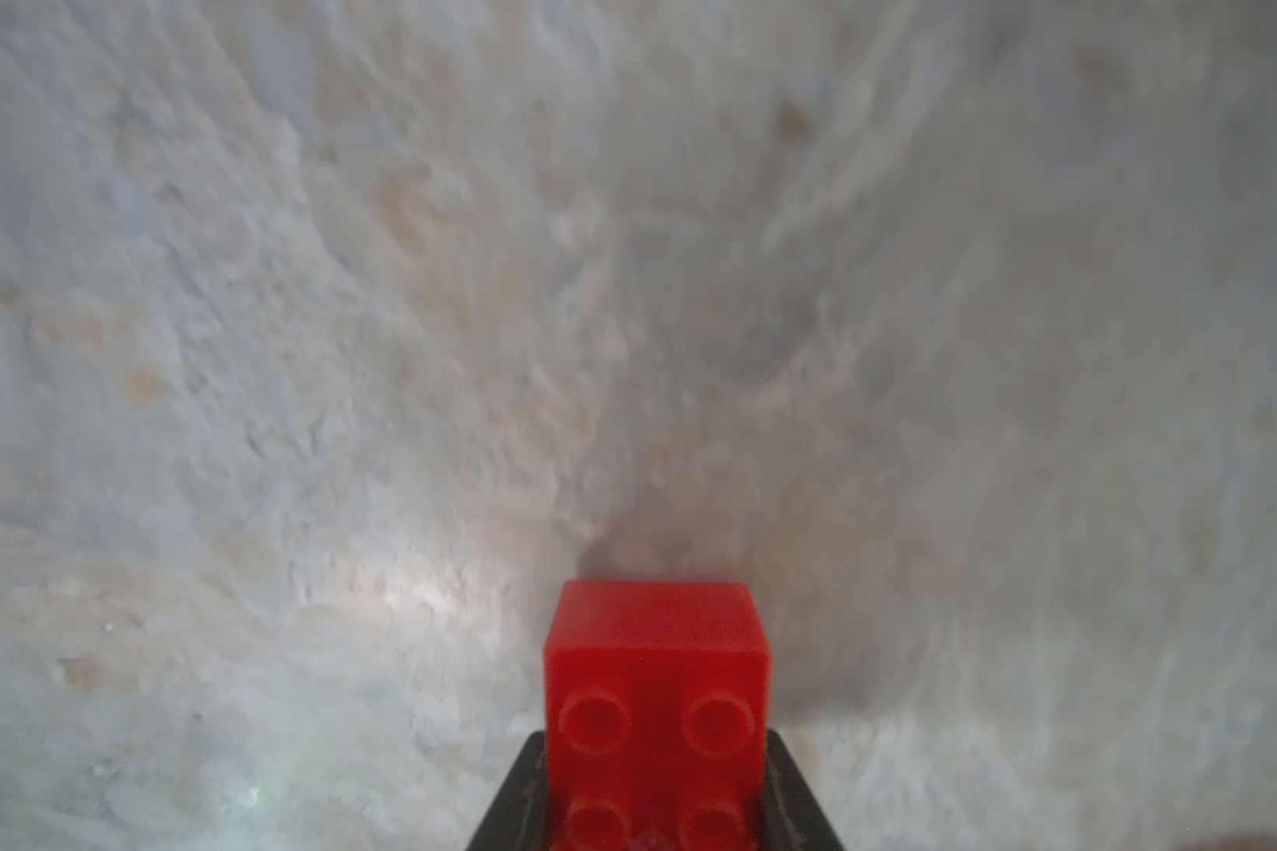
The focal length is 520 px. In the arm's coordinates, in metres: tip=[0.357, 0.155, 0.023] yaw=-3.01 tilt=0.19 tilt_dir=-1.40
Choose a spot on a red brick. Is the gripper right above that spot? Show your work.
Red brick: at (656, 728)
Where the gripper would land: (651, 752)
Error right in the picture ≈ 0.001 m
Error up in the picture ≈ 0.021 m
Picture right, in the arm's axes = (cos(yaw), sin(yaw)) = (cos(-3.01), sin(-3.01)) = (-0.991, -0.131)
Picture up, in the arm's axes = (-sin(yaw), cos(yaw)) = (0.131, -0.991)
Move = error right × picture right + error up × picture up = 0.001 × (-0.991, -0.131) + 0.021 × (0.131, -0.991) = (0.002, -0.021) m
Goal = tip + move = (0.357, 0.155) + (0.002, -0.021) = (0.359, 0.134) m
Distance to move = √(0.002² + (-0.021)²) = 0.021 m
Lined up (within 0.02 m)? 0.021 ≥ 0.02, so no
